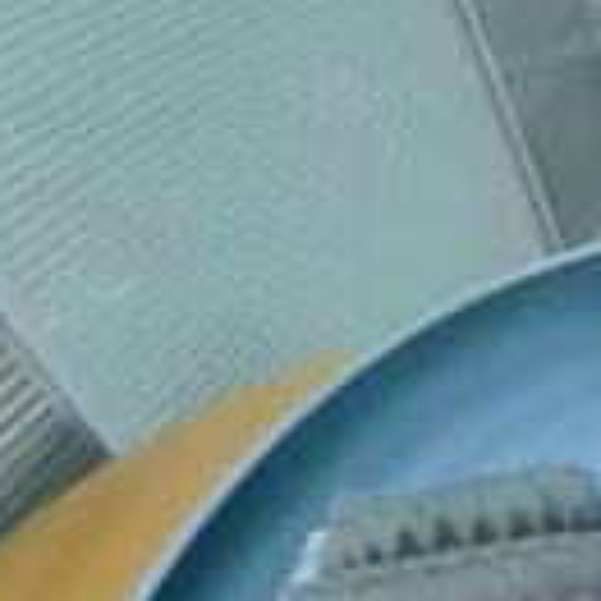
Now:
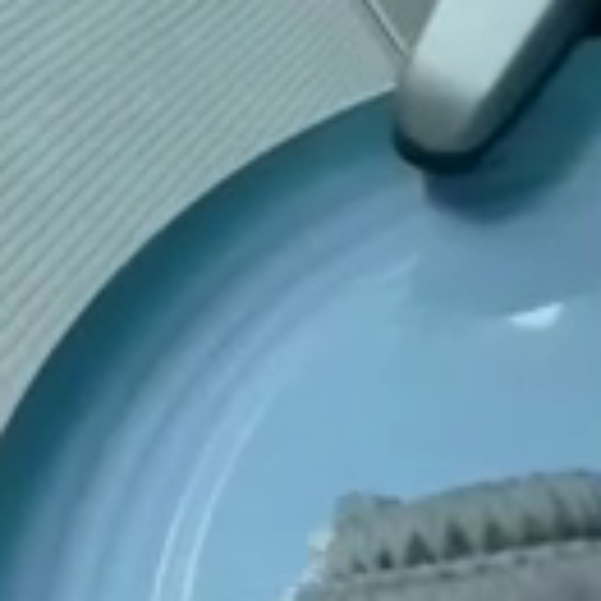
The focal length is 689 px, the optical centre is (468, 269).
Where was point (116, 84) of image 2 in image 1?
[203, 38]
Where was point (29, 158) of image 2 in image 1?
[103, 91]
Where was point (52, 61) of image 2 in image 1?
[146, 1]
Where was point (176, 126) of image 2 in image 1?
[251, 92]
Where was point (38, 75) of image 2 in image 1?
[130, 12]
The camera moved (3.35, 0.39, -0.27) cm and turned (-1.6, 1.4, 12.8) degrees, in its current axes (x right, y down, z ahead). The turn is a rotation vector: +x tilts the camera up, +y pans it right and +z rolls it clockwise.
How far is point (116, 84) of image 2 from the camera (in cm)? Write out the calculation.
Match in image 1: (203, 38)
Lens distortion: too large to triangulate
Depth by eye ≈ 90.3 cm
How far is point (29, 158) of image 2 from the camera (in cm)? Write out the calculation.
Match in image 1: (103, 91)
Lens distortion: too large to triangulate
Depth by eye ≈ 77.8 cm
